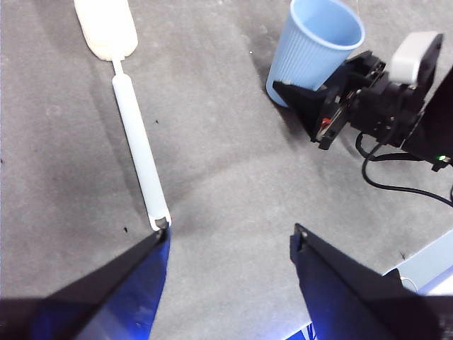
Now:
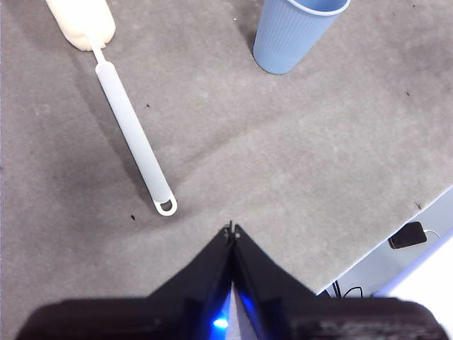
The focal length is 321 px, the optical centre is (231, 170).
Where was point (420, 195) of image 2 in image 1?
[405, 246]
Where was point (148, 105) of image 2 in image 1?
[157, 121]
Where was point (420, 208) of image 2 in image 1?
[404, 258]
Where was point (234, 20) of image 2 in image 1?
[250, 53]
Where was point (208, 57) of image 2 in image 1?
[220, 84]
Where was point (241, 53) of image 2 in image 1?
[253, 85]
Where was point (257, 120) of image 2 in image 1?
[260, 150]
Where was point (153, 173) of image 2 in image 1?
[153, 189]
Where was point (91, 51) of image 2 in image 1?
[110, 61]
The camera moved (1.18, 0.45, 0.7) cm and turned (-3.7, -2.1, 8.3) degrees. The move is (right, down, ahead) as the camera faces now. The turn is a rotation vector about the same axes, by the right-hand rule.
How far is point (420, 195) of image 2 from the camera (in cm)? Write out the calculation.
In image 1: (405, 246)
Lens distortion: small
With the camera's turn undone = (405, 246) rotated by (3.7, 2.1, -8.3) degrees = (426, 199)
Shift in x = 426 - 420 = 6 px, too small to triangulate
Estimated depth ≈ 38.4 cm
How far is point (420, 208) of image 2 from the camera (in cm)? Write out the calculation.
In image 1: (404, 258)
Lens distortion: small
With the camera's turn undone = (404, 258) rotated by (3.7, 2.1, -8.3) degrees = (427, 211)
Shift in x = 427 - 420 = 7 px, too small to triangulate
Estimated depth ≈ 37.7 cm
